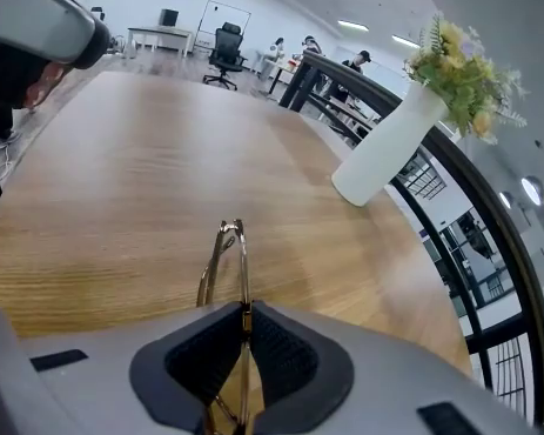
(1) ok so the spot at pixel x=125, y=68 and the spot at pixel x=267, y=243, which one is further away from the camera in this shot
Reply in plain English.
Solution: The spot at pixel x=125, y=68 is deeper.
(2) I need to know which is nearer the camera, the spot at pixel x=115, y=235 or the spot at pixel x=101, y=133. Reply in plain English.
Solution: Going with the spot at pixel x=115, y=235.
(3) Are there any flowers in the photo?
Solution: Yes, there are flowers in the photo.
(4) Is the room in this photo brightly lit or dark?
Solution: The room is brightly lit.
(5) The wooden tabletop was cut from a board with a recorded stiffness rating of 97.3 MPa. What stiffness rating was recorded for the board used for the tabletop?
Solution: 97.3 MPa
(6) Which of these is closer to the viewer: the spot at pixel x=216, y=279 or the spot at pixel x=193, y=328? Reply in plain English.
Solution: Should be the spot at pixel x=193, y=328.
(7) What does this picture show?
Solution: A gripper holds a thin gold wire-framed object over a wooden table with a white vase of flowers on it, in a bright room with people and furniture in the background.
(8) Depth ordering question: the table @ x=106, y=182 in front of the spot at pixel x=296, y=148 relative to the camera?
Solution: yes
